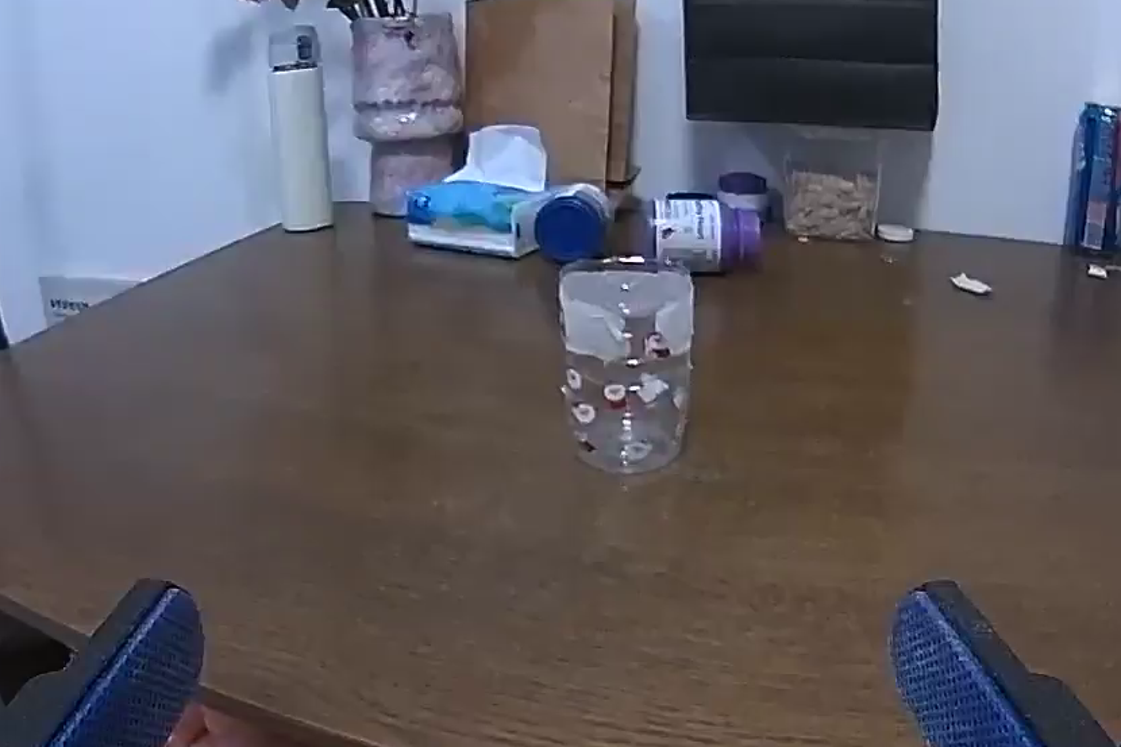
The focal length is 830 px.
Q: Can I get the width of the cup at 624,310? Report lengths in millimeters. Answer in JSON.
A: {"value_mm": 59}
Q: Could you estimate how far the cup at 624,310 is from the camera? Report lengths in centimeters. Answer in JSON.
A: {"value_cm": 37.5}
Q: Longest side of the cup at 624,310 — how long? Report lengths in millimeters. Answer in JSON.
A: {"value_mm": 106}
